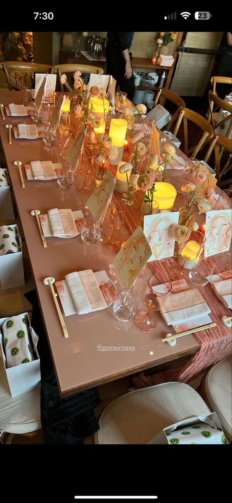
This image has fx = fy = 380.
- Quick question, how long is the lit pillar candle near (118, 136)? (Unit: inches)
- Maybe 7.3 inches.
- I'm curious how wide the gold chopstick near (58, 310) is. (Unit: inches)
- 0.3 inches or so.
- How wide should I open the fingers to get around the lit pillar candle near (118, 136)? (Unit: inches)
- Somewhere near 2.6 inches.
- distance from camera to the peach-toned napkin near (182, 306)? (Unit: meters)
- The camera is 1.077 meters from the peach-toned napkin near (182, 306).
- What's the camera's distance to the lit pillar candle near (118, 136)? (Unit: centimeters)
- I'd estimate 155.6 centimeters.
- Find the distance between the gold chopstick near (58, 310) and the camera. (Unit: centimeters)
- It's roughly 100.4 centimeters from the lens.
